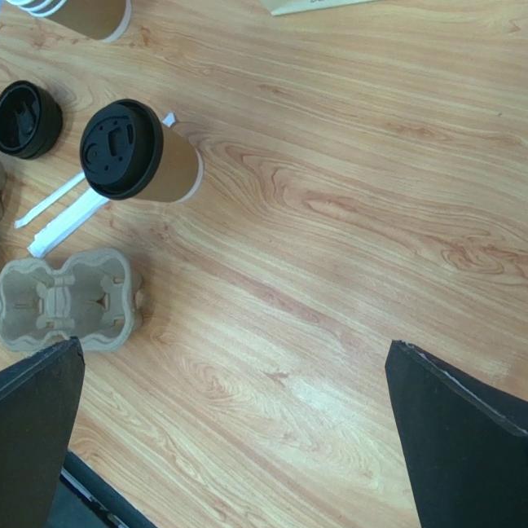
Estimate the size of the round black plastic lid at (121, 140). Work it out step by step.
True span ≈ 8.4 cm
Edges: (121, 100), (121, 199)
Apparent span = 199 − 100 = 99 px
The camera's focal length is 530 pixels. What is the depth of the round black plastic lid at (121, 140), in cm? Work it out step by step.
Depth = focal length × true span ÷ apparent span = 530 × 8.4 ÷ 99 = 45.0 cm
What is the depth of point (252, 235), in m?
0.500
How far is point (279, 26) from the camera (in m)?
0.499
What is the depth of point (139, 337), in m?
0.563
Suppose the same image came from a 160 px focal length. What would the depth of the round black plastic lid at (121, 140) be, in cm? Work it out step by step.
Depth = focal length × true span ÷ apparent span = 160 × 8.4 ÷ 99 = 13.6 cm
